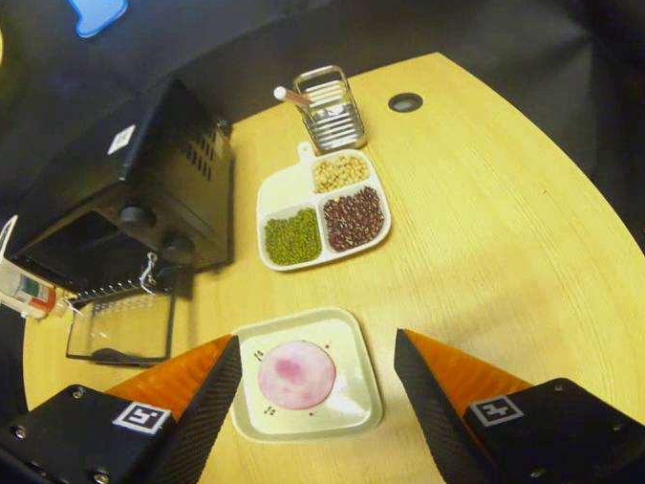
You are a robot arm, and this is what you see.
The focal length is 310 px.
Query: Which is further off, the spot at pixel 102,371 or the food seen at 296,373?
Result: The spot at pixel 102,371, by depth.
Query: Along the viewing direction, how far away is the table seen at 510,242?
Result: Depth: 27.2 cm.
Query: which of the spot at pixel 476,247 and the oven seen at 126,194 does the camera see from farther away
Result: It would be the spot at pixel 476,247.
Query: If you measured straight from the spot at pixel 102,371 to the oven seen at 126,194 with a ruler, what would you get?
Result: It's about 37.2 cm.
